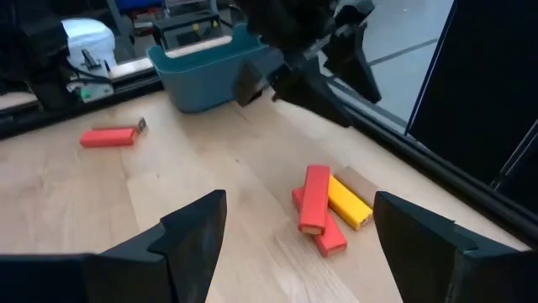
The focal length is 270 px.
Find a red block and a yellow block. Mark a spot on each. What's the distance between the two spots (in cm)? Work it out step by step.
Red block: pixel (313, 214), depth ≈ 25.0 cm
Yellow block: pixel (346, 204), depth ≈ 27.3 cm
Gap across the image ≈ 3.8 cm
Depth gap = 27.3 − 25.0 = 2.3 cm
Total distance = √(gap across the image² + depth gap²) = √(3.8² + 2.3²) = 4.4 cm
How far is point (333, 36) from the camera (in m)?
0.281
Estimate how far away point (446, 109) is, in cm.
133.5
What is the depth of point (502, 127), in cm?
111.3
